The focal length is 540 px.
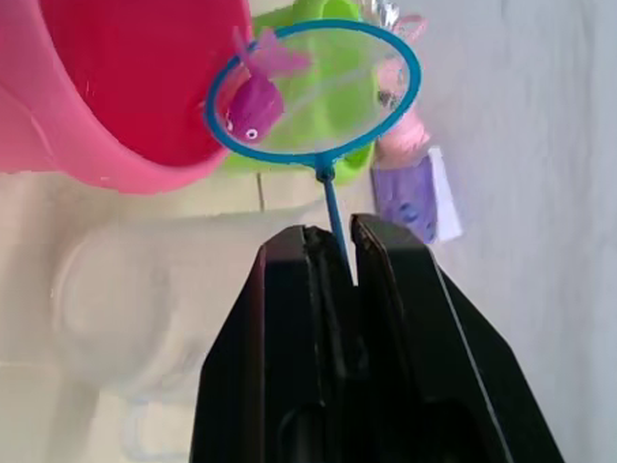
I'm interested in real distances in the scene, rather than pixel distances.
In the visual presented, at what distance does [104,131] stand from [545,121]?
2.306ft

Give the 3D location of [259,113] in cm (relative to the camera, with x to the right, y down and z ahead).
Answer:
(-1.7, -4.1, 18.5)

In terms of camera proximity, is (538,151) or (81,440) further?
(538,151)

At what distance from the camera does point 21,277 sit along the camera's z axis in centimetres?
22.5

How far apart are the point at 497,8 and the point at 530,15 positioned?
4.3 cm

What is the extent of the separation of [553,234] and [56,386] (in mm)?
699

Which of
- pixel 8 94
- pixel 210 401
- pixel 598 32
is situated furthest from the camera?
pixel 598 32

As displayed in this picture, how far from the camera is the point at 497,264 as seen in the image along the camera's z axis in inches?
31.25

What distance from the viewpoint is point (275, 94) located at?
0.19 metres

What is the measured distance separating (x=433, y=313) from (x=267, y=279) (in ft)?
0.07

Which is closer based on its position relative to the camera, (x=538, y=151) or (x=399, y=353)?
(x=399, y=353)

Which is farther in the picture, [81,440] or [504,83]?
[504,83]

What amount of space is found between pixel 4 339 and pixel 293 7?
218mm

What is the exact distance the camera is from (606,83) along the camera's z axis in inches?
27.19

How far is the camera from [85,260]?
250 mm

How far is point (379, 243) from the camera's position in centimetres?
7.6

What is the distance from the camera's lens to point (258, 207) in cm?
41.0

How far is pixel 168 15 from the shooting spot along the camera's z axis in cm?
21.0

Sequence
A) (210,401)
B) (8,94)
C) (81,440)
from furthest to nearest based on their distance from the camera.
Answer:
(81,440) > (8,94) > (210,401)

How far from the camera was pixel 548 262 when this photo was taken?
30.36 inches

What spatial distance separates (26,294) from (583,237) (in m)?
0.73

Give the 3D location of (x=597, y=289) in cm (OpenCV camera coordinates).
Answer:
(40.6, 8.1, 75.9)

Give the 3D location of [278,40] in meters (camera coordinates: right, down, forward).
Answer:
(-0.011, -0.067, 0.186)
